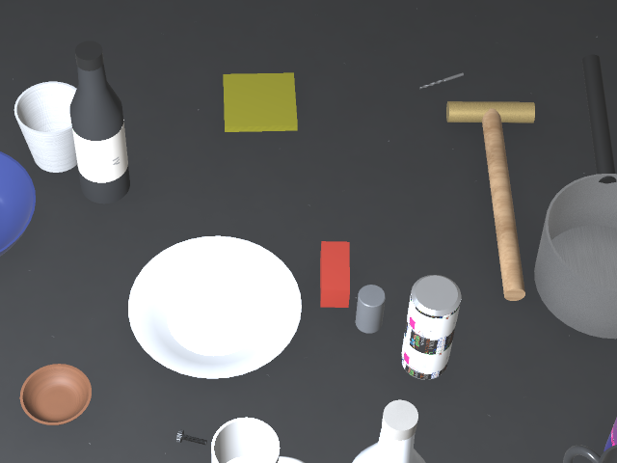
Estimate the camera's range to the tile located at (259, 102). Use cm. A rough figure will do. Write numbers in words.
One hundred eighty-one centimetres.
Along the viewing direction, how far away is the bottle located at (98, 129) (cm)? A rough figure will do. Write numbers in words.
One hundred sixty-one centimetres.
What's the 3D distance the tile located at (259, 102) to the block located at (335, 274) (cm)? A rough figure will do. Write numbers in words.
Thirty centimetres.
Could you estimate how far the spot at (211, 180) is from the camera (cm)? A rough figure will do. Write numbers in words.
One hundred seventy-four centimetres.
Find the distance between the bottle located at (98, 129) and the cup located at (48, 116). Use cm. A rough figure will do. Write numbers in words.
Seventeen centimetres.
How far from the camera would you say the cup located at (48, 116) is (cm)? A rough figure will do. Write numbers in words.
One hundred seventy-five centimetres.
